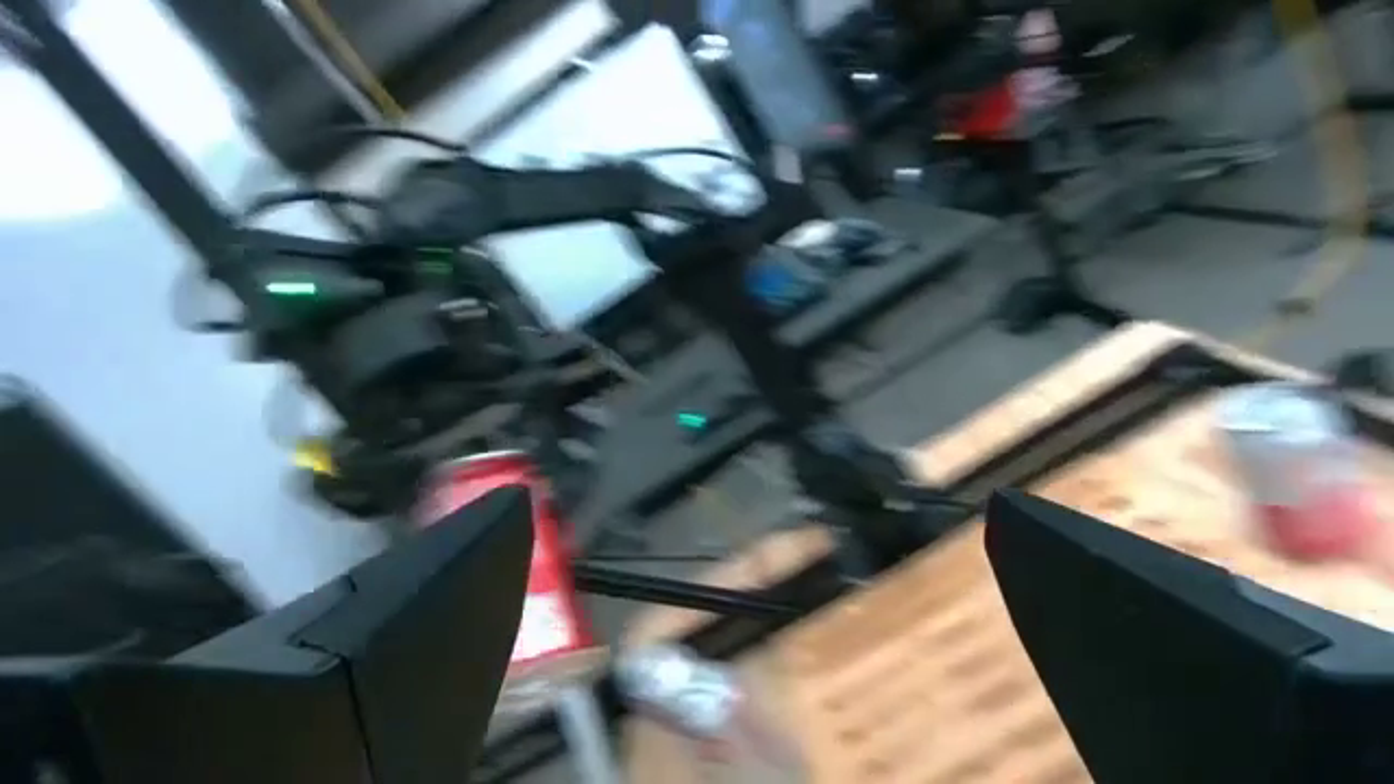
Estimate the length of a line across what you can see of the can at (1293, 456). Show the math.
Actual span ~ 13.0 cm
Edge pixels: (1274, 383), (1322, 559)
Span in the image = sqrt((1322 - 1274)**2 + (559 - 383)**2) = 182 px
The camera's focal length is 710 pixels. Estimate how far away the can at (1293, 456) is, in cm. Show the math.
Distance = focal length * actual span / span in the image = 710 * 13.0 / 182 = 50.7 cm
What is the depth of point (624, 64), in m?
3.078
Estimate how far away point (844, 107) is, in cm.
104.4
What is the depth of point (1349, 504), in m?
0.481
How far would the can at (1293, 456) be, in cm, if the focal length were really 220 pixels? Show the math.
Distance = focal length * actual span / span in the image = 220 * 13.0 / 182 = 15.7 cm
